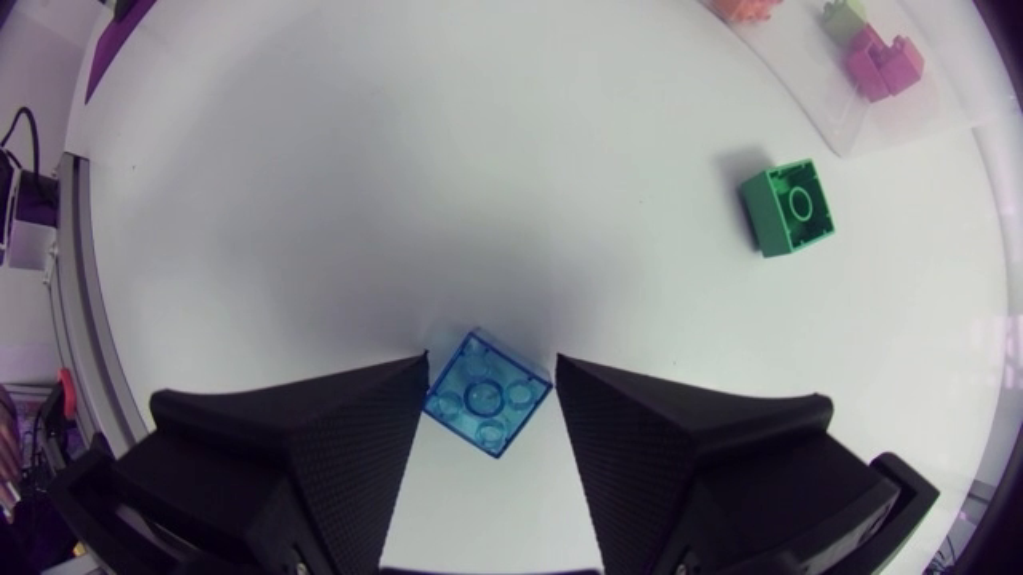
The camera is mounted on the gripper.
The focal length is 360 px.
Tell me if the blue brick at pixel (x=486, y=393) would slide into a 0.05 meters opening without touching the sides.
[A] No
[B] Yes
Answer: B
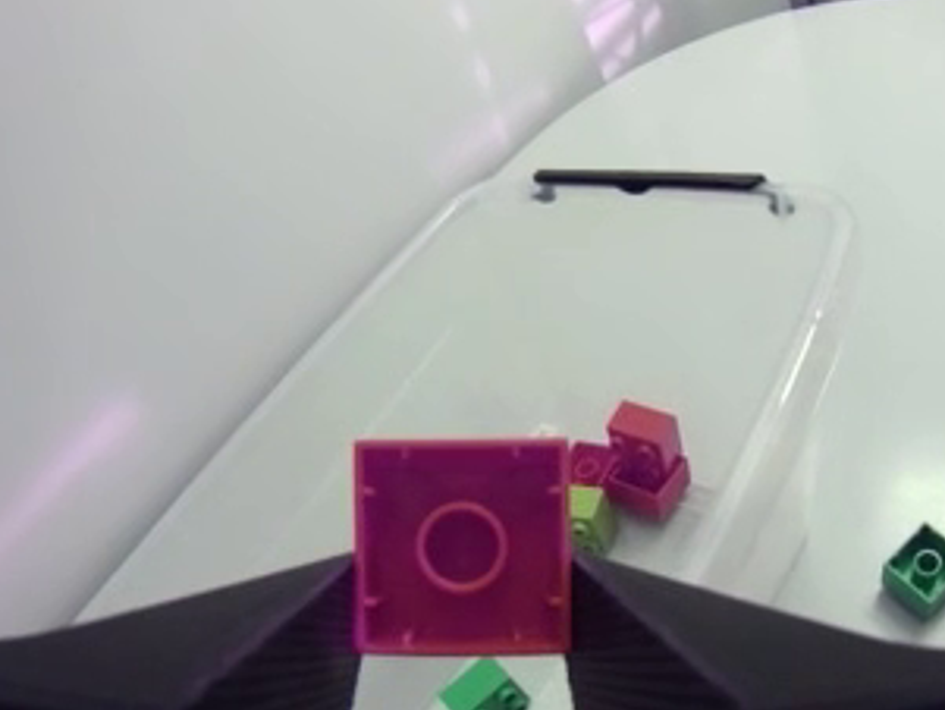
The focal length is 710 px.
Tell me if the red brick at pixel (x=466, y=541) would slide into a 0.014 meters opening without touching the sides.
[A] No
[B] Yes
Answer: A
